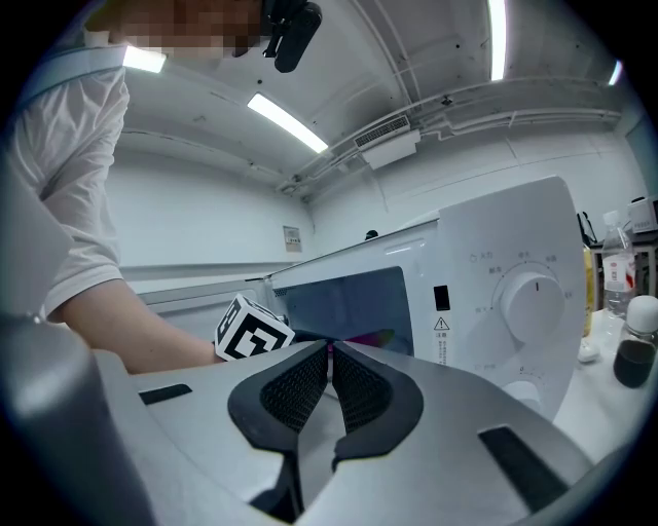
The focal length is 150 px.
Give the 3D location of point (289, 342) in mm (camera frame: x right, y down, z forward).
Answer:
(-45, 90, 163)

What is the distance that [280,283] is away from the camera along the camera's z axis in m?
0.30

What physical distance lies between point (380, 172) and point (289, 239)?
2318 mm

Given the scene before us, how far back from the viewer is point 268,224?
2.81m

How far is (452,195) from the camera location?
209.8cm

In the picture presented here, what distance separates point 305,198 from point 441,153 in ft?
10.14

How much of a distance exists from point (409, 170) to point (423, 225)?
323.4cm

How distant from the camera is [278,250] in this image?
2.90 meters

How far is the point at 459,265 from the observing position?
0.318 feet

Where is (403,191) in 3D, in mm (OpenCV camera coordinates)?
(1376, -1326, 2563)

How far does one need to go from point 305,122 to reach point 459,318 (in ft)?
9.79

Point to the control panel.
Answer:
[524,299]

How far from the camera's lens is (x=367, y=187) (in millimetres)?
2933

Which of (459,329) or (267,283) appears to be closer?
(459,329)

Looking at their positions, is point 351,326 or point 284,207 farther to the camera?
point 284,207

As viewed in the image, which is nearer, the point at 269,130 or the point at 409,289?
the point at 409,289

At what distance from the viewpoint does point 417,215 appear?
246.0 centimetres

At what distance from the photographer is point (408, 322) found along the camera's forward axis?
37.7 cm
